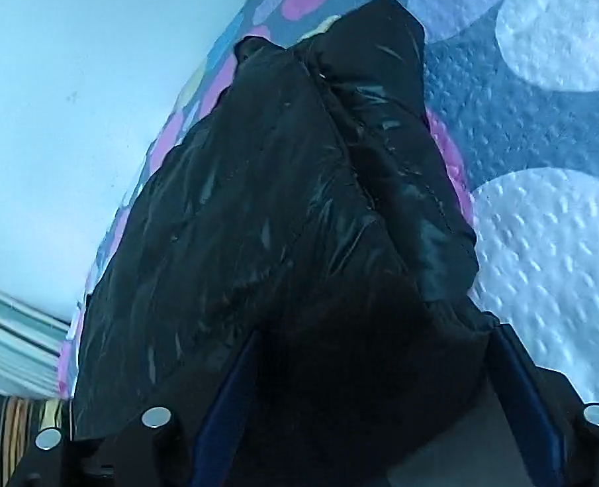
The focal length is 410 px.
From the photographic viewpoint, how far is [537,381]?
0.07 m

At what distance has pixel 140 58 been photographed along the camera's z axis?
603 millimetres

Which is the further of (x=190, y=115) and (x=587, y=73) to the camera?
(x=190, y=115)

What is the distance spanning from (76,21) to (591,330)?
0.75 m

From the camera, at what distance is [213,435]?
76 mm

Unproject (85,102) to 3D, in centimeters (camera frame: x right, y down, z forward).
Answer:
(-40.7, -24.9, 64.5)

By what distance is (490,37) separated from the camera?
0.472ft

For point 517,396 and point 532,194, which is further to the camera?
point 532,194

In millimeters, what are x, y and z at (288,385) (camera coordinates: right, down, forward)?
(-4, 38, 106)

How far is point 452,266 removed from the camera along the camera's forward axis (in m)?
0.10

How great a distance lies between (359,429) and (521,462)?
48mm

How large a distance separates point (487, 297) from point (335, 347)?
53mm

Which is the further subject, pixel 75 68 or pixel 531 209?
pixel 75 68

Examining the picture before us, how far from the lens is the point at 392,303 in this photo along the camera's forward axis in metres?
0.09

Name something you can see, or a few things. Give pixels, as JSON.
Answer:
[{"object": "black puffy jacket", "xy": [271, 239]}]

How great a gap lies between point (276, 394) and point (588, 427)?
3.08 inches

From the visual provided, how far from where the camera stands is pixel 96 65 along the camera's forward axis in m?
0.60

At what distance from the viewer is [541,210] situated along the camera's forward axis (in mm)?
107
